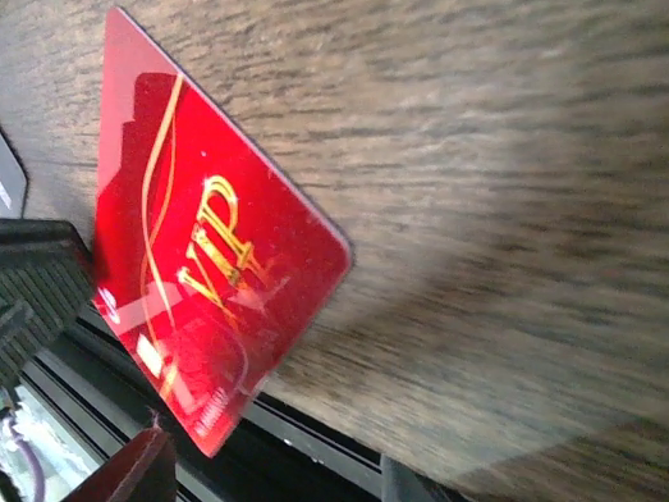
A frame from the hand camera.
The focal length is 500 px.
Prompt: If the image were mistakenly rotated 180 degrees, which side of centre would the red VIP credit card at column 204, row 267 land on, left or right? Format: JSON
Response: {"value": "right"}

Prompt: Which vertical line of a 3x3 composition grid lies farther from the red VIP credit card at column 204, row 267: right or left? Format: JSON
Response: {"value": "right"}

